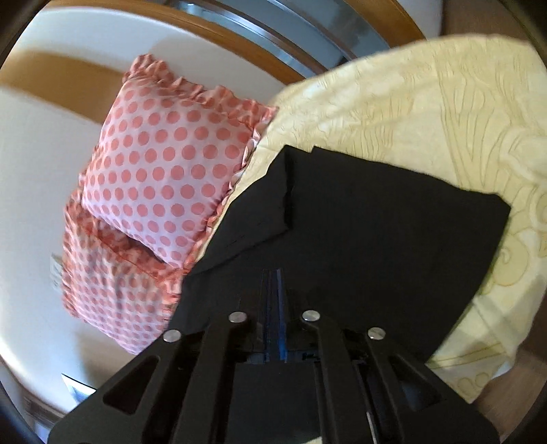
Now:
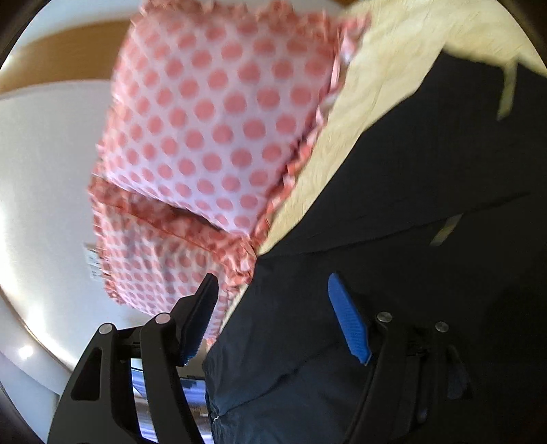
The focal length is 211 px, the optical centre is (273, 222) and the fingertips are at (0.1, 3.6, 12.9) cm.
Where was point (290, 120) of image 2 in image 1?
[211, 188]
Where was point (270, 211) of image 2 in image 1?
[196, 249]
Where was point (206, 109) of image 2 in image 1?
[159, 172]
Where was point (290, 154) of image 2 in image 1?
[212, 210]
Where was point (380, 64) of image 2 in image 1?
[265, 151]
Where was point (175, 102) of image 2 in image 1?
[140, 162]
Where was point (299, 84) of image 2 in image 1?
[220, 163]
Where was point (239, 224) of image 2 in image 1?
[174, 257]
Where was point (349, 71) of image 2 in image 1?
[254, 153]
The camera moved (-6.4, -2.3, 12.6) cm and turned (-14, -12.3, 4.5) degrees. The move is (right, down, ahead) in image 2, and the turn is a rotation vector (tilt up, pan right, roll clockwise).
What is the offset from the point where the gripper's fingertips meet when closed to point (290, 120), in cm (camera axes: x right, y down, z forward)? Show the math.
Match in image 1: (211, 188)
Lens distortion: too large to triangulate
Depth ≈ 23.9 cm
Right of the camera ≈ 2.1 cm
Down from the camera ≈ -12.6 cm
From the fingertips = (right, down, depth) − fingertips = (2.1, -12.6, 23.9) − (0.1, 3.6, 12.9) = (2.0, -16.2, 11.0) cm
Between the fingers? no
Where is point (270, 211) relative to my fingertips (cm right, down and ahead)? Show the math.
Match in image 1: (196, 249)
Lens distortion: too large to triangulate
Depth ≈ 32.0 cm
Right of the camera ≈ -0.3 cm
Down from the camera ≈ -1.8 cm
From the fingertips = (right, down, depth) − fingertips = (-0.3, -1.8, 32.0) − (0.1, 3.6, 12.9) = (-0.4, -5.4, 19.1) cm
Between the fingers? no
